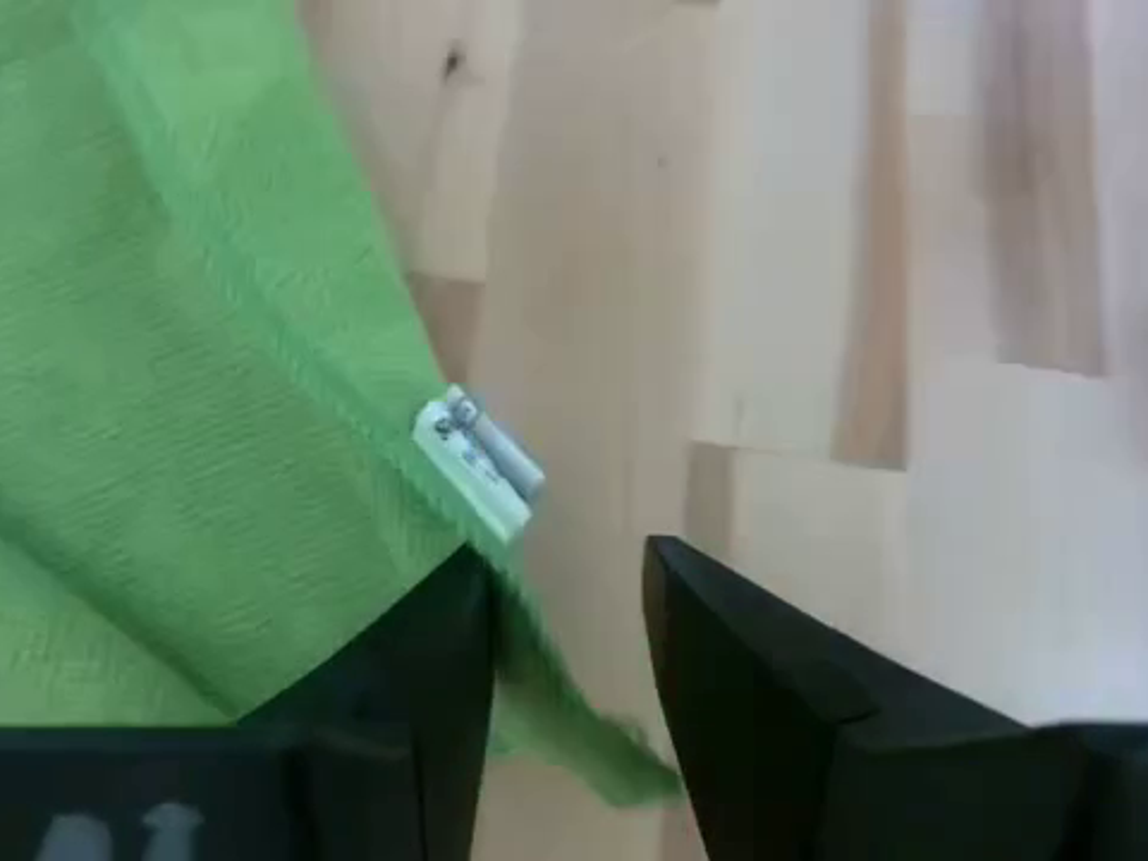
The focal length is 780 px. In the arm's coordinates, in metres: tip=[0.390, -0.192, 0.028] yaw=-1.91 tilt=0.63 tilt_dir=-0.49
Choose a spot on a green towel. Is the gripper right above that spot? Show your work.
Green towel: at (84, 493)
Going straight down, the gripper lands at: (532, 592)
Gap right in the image ≈ -0.078 m
Gap up in the image ≈ 0.016 m
Image right, in the arm's axes = (cos(yaw), sin(yaw)) = (cos(-1.91), sin(-1.91)) = (-0.333, -0.943)
Image up, in the arm's axes = (-sin(yaw), cos(yaw)) = (0.943, -0.333)
Move = gap right * image right + gap up * image up = -0.078 * (-0.333, -0.943) + 0.016 * (0.943, -0.333) = (0.041, 0.068) m
New position = tip + move = (0.390, -0.192) + (0.041, 0.068) = (0.431, -0.124) m
Distance to move = sqrt(0.041^2 + 0.068^2) = 0.079 m
Lined up (within 0.02 m)? 0.079 >= 0.02, so no
